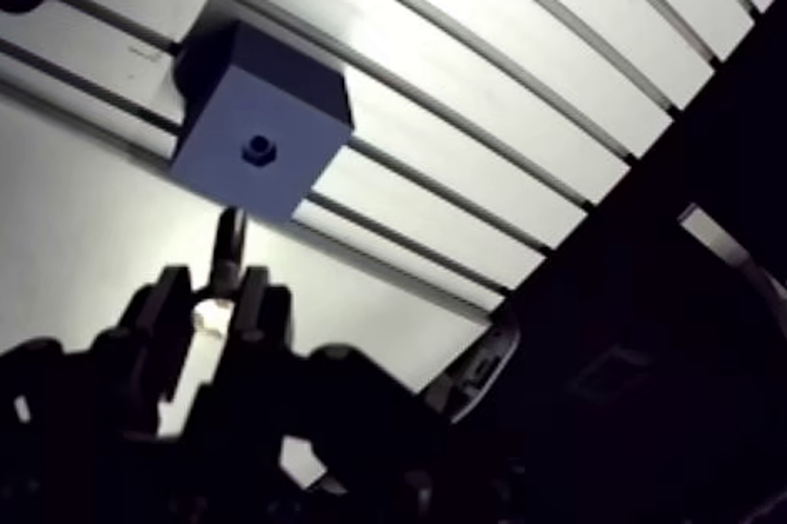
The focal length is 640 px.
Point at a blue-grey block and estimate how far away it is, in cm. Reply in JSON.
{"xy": [269, 119], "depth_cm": 32.7}
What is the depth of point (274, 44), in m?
0.36
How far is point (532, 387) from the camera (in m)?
2.14
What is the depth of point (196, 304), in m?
0.17
